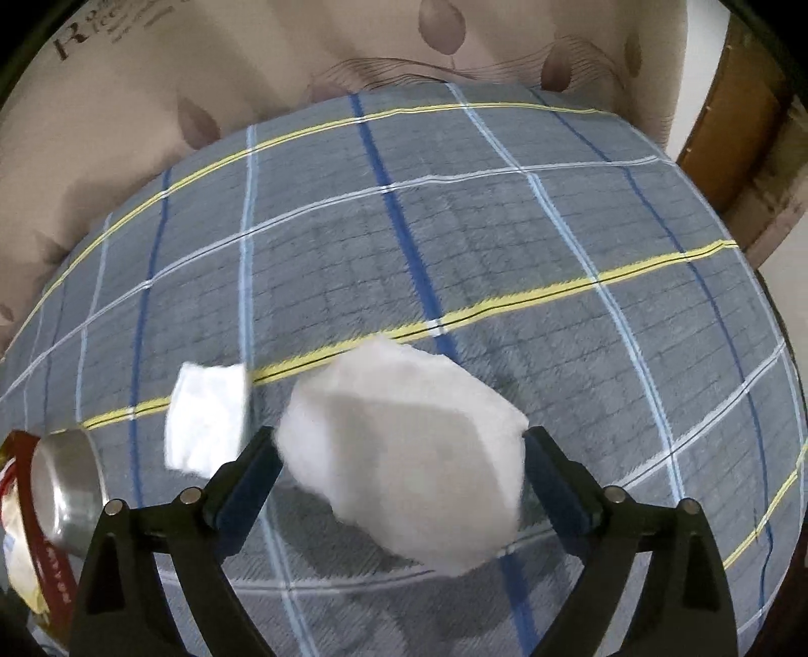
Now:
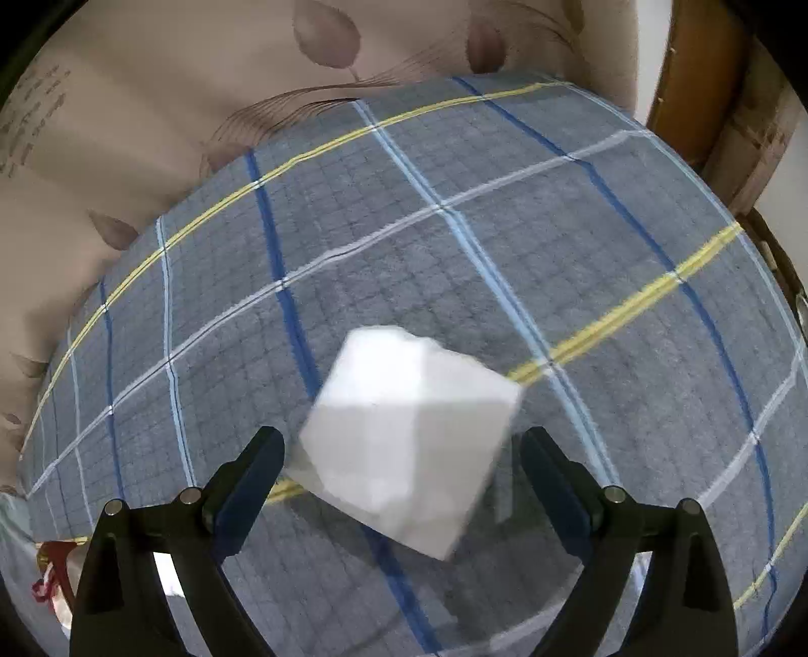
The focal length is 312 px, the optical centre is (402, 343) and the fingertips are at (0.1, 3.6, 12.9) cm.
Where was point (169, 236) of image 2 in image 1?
[261, 141]
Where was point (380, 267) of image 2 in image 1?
[474, 192]
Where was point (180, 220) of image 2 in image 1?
[275, 130]
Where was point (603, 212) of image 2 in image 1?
[635, 202]
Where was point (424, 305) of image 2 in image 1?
[509, 224]
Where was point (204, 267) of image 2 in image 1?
[299, 168]
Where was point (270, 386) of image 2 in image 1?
[370, 258]
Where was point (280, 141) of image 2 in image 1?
[382, 94]
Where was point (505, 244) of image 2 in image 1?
[567, 202]
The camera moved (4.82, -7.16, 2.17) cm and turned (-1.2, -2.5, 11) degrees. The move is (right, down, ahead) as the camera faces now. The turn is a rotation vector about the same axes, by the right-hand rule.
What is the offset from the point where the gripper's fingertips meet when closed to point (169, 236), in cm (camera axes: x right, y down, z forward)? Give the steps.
Match in image 1: (261, 141)
Lens distortion: too large to triangulate
Depth ≈ 20.7 cm
Right of the camera ≈ -20.7 cm
Down from the camera ≈ -9.5 cm
Offset = (right, down, depth) − fingertips = (-20.7, -9.5, 20.7) − (0.1, 3.6, 12.9) = (-20.8, -13.1, 7.8) cm
Between the fingers? no
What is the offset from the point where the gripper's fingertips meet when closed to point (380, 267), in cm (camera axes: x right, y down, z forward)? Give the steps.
Match in image 1: (474, 192)
Lens distortion: too large to triangulate
Depth ≈ 16.3 cm
Right of the camera = (x − centre x) × depth / focal length = (380 − 402) × 16.3 / 312 = -1.1 cm
Down from the camera = (y − centre y) × depth / focal length = (267 − 343) × 16.3 / 312 = -4.0 cm
Offset = (right, down, depth) − fingertips = (-1.1, -4.0, 16.3) − (0.1, 3.6, 12.9) = (-1.2, -7.6, 3.4) cm
Between the fingers? no
